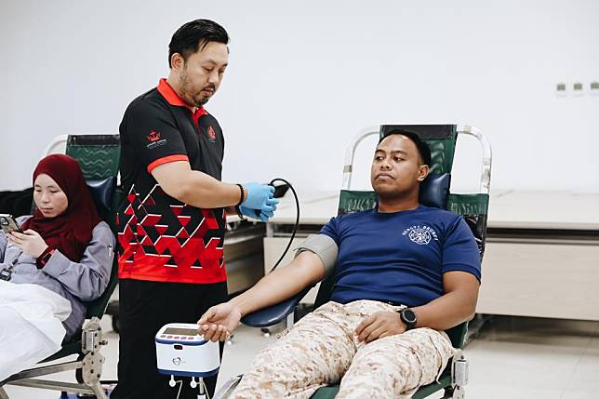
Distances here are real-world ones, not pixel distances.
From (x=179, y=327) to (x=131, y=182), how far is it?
0.53m

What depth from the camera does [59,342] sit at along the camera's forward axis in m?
2.73

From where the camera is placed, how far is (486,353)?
13.0ft

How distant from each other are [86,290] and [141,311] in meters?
0.46

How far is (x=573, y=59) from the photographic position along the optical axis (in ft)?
15.3

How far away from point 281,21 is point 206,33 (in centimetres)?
296

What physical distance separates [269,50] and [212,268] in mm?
3054

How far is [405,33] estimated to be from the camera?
5.00m

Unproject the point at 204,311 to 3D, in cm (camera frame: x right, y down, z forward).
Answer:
(-28, 32, 254)

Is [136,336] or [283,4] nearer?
[136,336]

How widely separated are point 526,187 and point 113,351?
237 cm

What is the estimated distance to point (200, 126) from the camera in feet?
8.32

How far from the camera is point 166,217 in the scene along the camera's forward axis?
96.1 inches

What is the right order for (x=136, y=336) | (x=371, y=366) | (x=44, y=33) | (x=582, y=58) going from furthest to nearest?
(x=44, y=33) > (x=582, y=58) > (x=136, y=336) > (x=371, y=366)

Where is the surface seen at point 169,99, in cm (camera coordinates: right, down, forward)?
(-36, -28, 246)

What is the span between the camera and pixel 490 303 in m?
3.94

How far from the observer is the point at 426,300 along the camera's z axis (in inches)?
98.3

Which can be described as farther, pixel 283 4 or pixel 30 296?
pixel 283 4

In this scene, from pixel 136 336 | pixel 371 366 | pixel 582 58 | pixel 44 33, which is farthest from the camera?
pixel 44 33

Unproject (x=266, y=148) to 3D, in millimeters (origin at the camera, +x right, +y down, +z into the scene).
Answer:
(-203, -314, 5391)

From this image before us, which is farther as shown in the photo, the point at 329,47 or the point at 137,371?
the point at 329,47

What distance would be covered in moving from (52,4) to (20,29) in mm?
302

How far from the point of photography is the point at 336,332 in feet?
7.83
